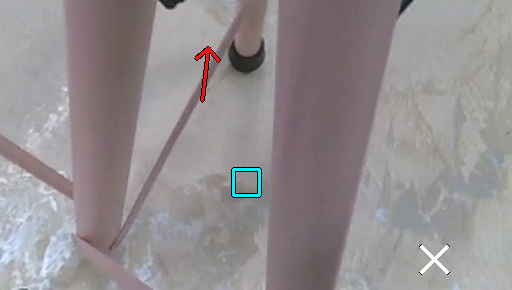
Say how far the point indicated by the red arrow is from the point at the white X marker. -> 167 mm
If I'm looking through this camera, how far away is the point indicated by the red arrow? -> 347 mm
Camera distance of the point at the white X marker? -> 325 mm
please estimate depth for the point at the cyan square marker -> 317 mm
